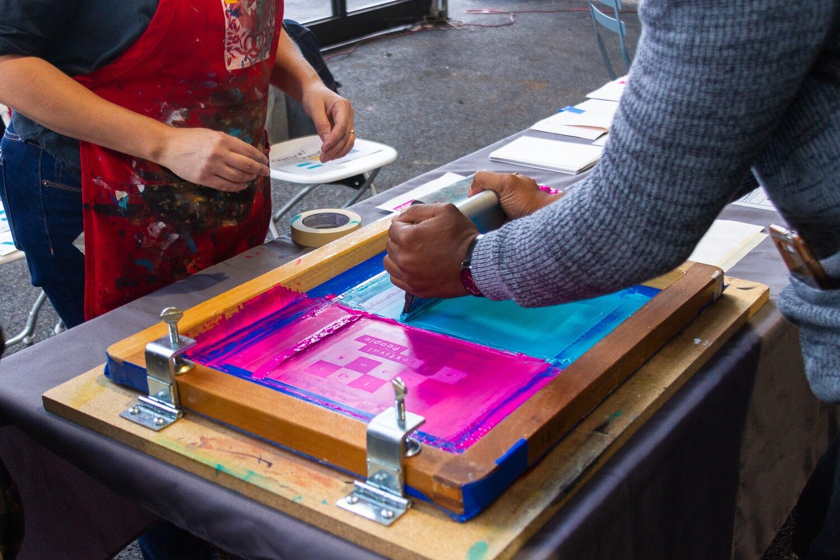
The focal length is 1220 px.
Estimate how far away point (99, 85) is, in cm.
161.6
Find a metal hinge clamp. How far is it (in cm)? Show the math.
Position in the image: (386, 462)
Edge pixels: (371, 519), (405, 383)
Span in pixels = sqrt((405 - 371)^2 + (519 - 383)^2) = 140 px
Actual span: about 13.8 cm
Distance from the camera = focal length * actual span / span in pixels = 1220 * 13.8 / 140 = 120.3 cm
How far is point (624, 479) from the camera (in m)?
1.26
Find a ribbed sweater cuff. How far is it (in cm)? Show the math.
Position in the image: (490, 267)
Edge pixels: (486, 235), (493, 299)
Span in pixels = sqrt((493 - 486)^2 + (299 - 235)^2) = 64 px
Actual span: about 7.1 cm
Distance from the camera = focal length * actual span / span in pixels = 1220 * 7.1 / 64 = 135.3 cm
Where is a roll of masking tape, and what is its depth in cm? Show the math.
Position in the image: (323, 226)
Edge pixels: (292, 233), (361, 218)
Span in pixels = sqrt((361 - 292)^2 + (233 - 218)^2) = 71 px
Actual span: about 10.9 cm
Distance from the camera = focal length * actual span / span in pixels = 1220 * 10.9 / 71 = 187.3 cm
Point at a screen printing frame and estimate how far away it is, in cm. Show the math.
Position in the image: (431, 465)
Edge pixels: (112, 360), (721, 289)
Span in pixels = sqrt((721 - 112)^2 + (360 - 289)^2) = 613 px
Actual span: about 65.0 cm
Distance from the camera = focal length * actual span / span in pixels = 1220 * 65.0 / 613 = 129.4 cm
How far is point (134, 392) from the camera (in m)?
1.41
